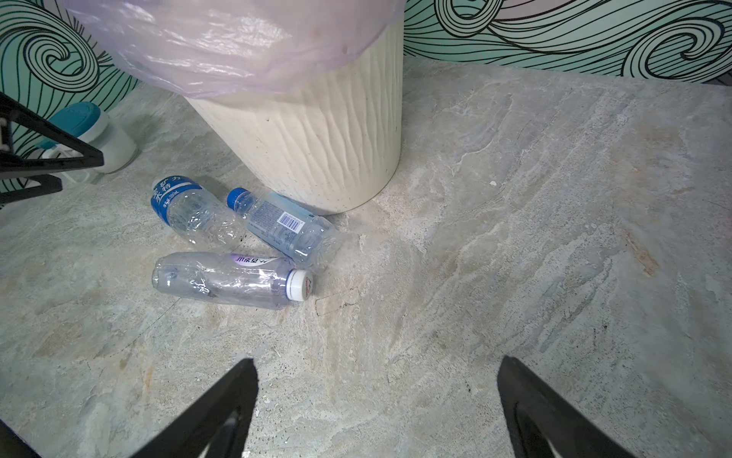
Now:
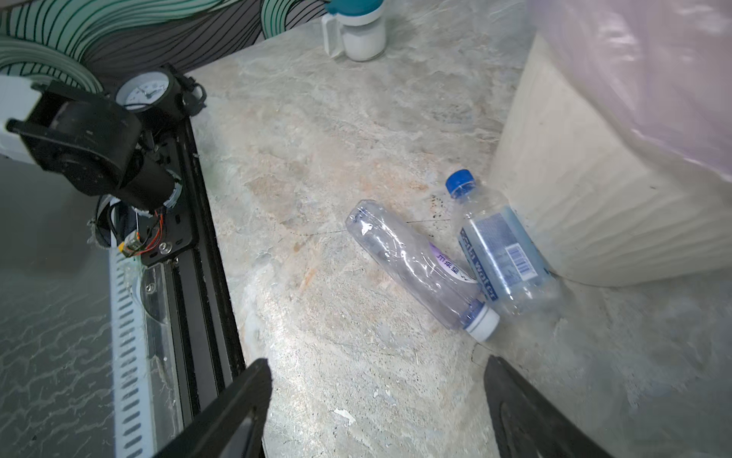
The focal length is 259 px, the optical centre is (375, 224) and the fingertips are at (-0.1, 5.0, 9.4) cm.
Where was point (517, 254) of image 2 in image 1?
[287, 219]
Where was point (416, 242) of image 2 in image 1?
[218, 260]
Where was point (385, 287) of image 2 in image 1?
[226, 323]
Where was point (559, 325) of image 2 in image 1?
[361, 241]
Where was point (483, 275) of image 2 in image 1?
[279, 250]
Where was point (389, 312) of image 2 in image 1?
[238, 340]
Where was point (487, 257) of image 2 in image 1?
[269, 236]
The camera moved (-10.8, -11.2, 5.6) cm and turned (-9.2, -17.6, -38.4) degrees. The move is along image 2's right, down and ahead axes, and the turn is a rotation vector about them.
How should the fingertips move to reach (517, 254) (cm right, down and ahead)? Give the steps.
In image 1: (287, 219)
Lens distortion: small
Corrected for the turn = (287, 219) rotated by (9.2, 17.6, 38.4) degrees = (398, 153)
Disparity in x = 398 − 517 = -119 px
Pixels from centre = 398 − 375 = 23 px
Depth = (focal length × move right − pixels from centre × move ahead) ÷ disparity = (259 × (-10.8) − 23 × 5.6) ÷ (-119) = (-2797.2 − 128.8) ÷ (-119) = -2926 ÷ (-119) = 24.6 cm
Right of the camera = (x − centre x) × depth ÷ focal length = (517 − 375) × 24.6 ÷ 259 = 13.5 cm
Down from the camera = (y − centre y) × depth ÷ focal length = (254 − 224) × 24.6 ÷ 259 = 2.8 cm
Offset = (right, down, depth) − fingertips = (13.5, 2.8, 24.6) − (-0.1, 5.0, 9.4) = (13.6, -2.2, 15.2) cm
If I closed now, would that point be between the fingertips? no
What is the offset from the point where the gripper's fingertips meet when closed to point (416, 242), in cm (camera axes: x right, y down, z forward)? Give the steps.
In image 1: (218, 260)
Lens distortion: small
Corrected for the turn = (218, 260) rotated by (9.2, 17.6, 38.4) degrees = (328, 149)
Disparity in y = 149 − 242 = -93 px
Pixels from centre = 149 − 224 = -75 px
Depth = (focal length × move down − pixels from centre × move ahead) ÷ disparity = (259 × (-11.2) − (-75) × 5.6) ÷ (-93) = (-2900.8 − (-420)) ÷ (-93) = -2480.8 ÷ (-93) = 26.7 cm
Right of the camera ≈ 4.2 cm
Down from the camera ≈ 1.7 cm
Offset = (right, down, depth) − fingertips = (4.2, 1.7, 26.7) − (-0.1, 5.0, 9.4) = (4.3, -3.3, 17.3) cm
If I closed now, would that point be between the fingertips? no
